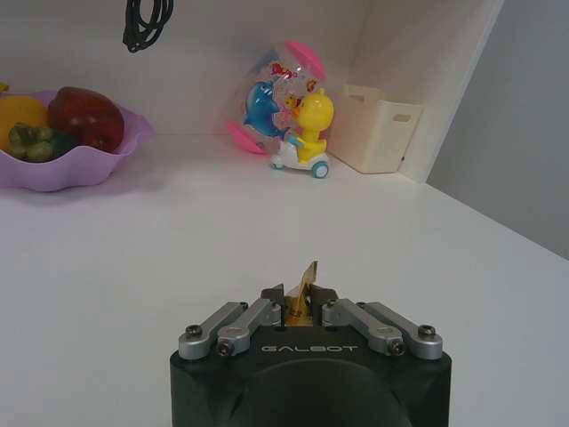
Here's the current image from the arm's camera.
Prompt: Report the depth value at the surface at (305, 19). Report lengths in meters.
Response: 0.601 meters

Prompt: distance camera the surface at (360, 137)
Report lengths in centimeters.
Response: 58.4 centimeters

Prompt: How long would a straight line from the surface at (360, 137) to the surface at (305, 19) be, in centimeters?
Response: 22.9 centimeters

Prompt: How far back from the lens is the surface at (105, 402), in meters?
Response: 0.190 meters

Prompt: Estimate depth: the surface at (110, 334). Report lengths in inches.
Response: 9.0 inches

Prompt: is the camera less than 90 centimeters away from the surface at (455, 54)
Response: yep

